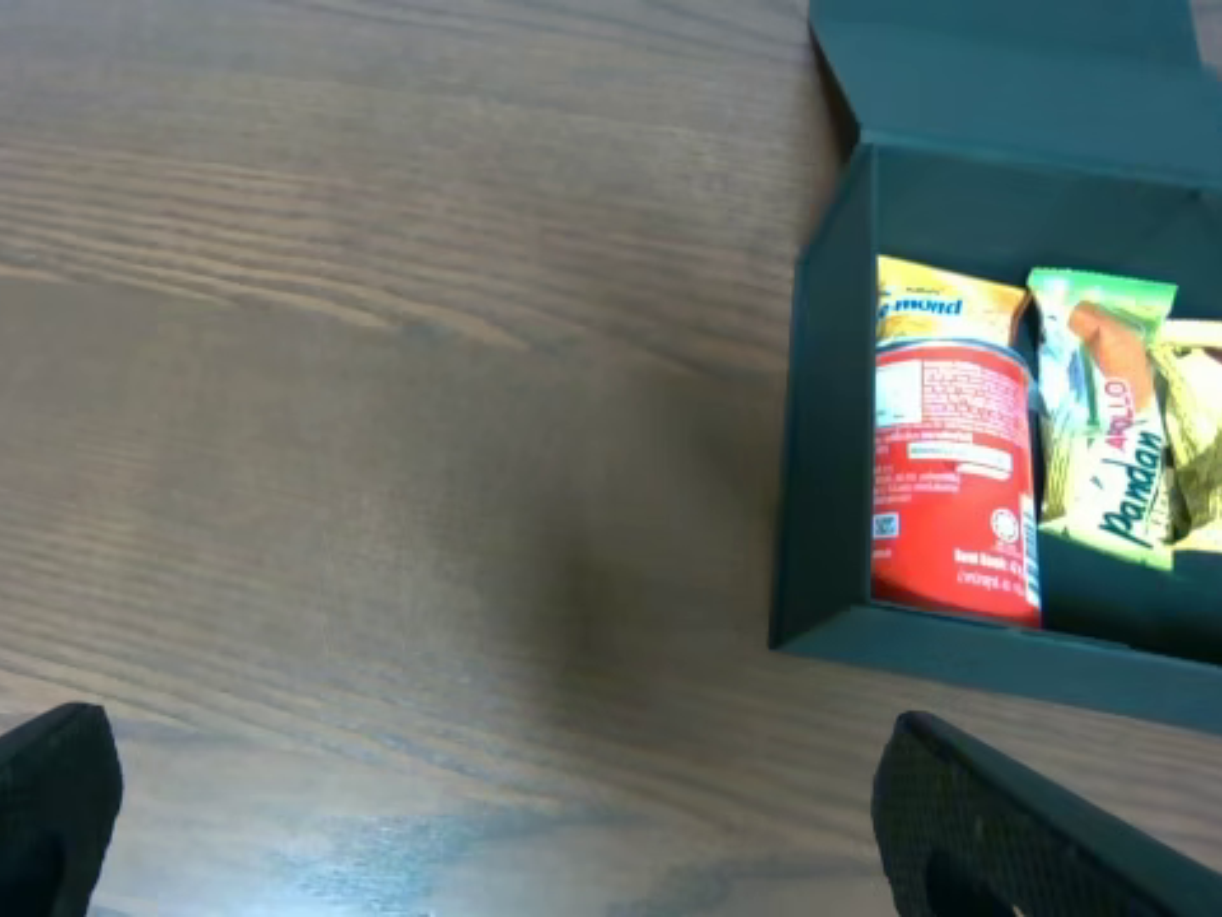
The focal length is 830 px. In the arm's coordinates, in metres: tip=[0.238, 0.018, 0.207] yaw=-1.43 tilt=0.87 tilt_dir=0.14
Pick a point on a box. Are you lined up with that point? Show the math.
Box: at (1057, 151)
Going straight down, the gripper lands at: (489, 802)
Gap right in the image ≈ 0.211 m
Gap up in the image ≈ 0.224 m
Image right, in the arm's axes = (cos(yaw), sin(yaw)) = (cos(-1.43), sin(-1.43)) = (0.140, -0.990)
Image up, in the arm's axes = (-sin(yaw), cos(yaw)) = (0.990, 0.140)
Move = gap right × image right + gap up × image up = 0.211 × (0.140, -0.990) + 0.224 × (0.990, 0.140) = (0.251, -0.178) m
Goal = tip + move = (0.238, 0.018) + (0.251, -0.178) = (0.489, -0.160) m
Length of the move = √(0.251² + (-0.178)²) = 0.308 m
Lined up (within 0.02 m)? 0.308 ≥ 0.02, so no
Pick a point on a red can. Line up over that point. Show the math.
Red can: at (955, 526)
Going straight down, the gripper lands at: (489, 802)
Gap right in the image ≈ 0.147 m
Gap up in the image ≈ 0.079 m
Image right, in the arm's axes = (cos(yaw), sin(yaw)) = (cos(-1.43), sin(-1.43)) = (0.140, -0.990)
Image up, in the arm's axes = (-sin(yaw), cos(yaw)) = (0.990, 0.140)
Move = gap right × image right + gap up × image up = 0.147 × (0.140, -0.990) + 0.079 × (0.990, 0.140) = (0.099, -0.134) m
Goal = tip + move = (0.238, 0.018) + (0.099, -0.134) = (0.337, -0.116) m
Length of the move = √(0.099² + (-0.134)²) = 0.167 m
Lined up before moving (within 0.02 m)? 0.167 ≥ 0.02, so no
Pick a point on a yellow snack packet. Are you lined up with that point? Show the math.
Yellow snack packet: at (1215, 355)
Going straight down, the gripper lands at: (489, 802)
Gap right in the image ≈ 0.292 m
Gap up in the image ≈ 0.166 m
Image right, in the arm's axes = (cos(yaw), sin(yaw)) = (cos(-1.43), sin(-1.43)) = (0.140, -0.990)
Image up, in the arm's axes = (-sin(yaw), cos(yaw)) = (0.990, 0.140)
Move = gap right × image right + gap up × image up = 0.292 × (0.140, -0.990) + 0.166 × (0.990, 0.140) = (0.205, -0.266) m
Goal = tip + move = (0.238, 0.018) + (0.205, -0.266) = (0.443, -0.248) m
Length of the move = √(0.205² + (-0.266)²) = 0.336 m
Lined up (within 0.02 m)? 0.336 ≥ 0.02, so no
